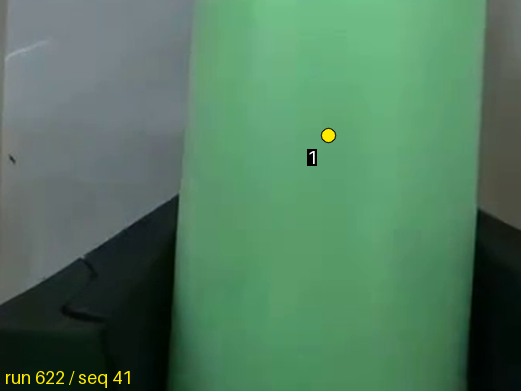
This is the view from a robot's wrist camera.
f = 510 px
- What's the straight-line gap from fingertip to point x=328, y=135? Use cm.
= 4.3
